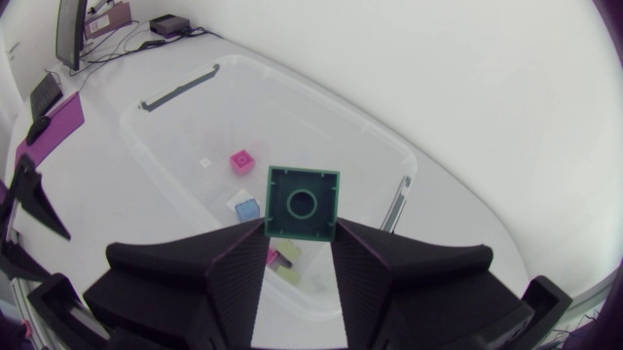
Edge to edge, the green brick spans 1.2in.
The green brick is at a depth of 3.9in.
